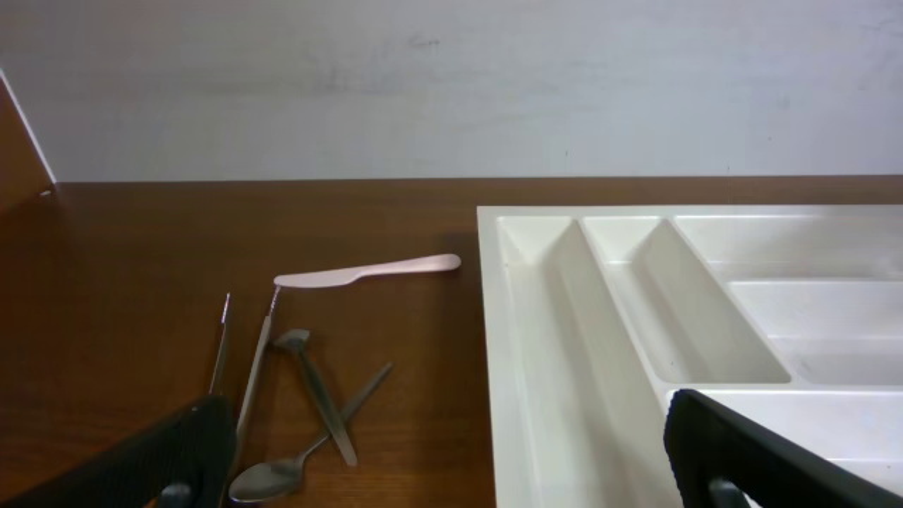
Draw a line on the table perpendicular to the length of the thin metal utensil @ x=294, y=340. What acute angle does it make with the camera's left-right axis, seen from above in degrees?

36

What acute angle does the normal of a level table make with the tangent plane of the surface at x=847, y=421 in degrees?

5

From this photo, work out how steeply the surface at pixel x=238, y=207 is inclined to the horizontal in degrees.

0

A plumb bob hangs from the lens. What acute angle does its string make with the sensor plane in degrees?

32

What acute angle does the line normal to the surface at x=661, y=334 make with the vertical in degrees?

2

